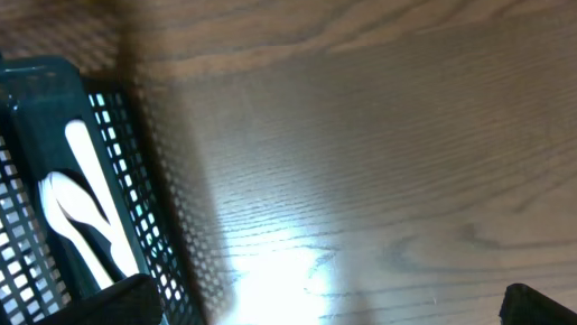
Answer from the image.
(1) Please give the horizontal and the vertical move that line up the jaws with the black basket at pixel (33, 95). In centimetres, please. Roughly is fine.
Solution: Left 24 centimetres / up 1 centimetre.
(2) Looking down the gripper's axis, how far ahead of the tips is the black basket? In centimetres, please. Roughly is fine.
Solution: 22 centimetres.
